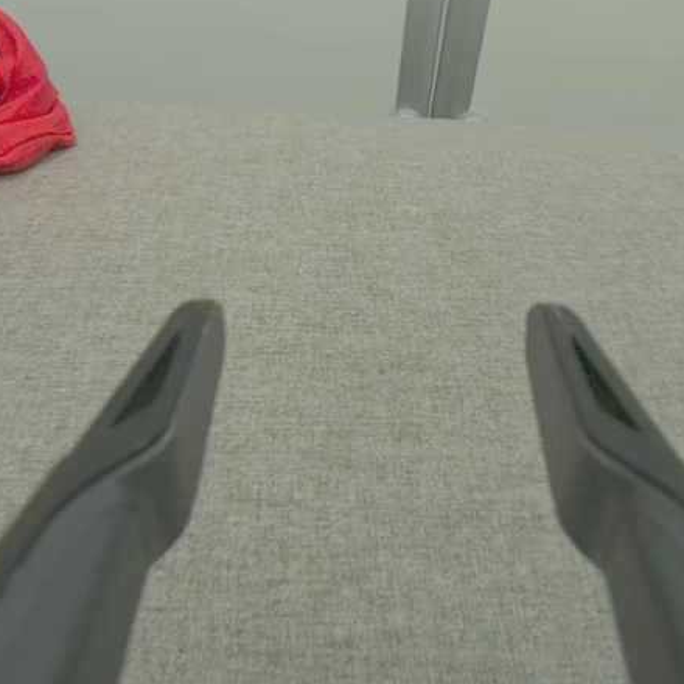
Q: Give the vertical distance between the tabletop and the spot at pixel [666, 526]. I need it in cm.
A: 10.9 centimetres.
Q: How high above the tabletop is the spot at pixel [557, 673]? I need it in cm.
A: 0.0 centimetres.
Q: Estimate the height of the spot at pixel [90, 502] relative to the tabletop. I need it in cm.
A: 10.5 centimetres.
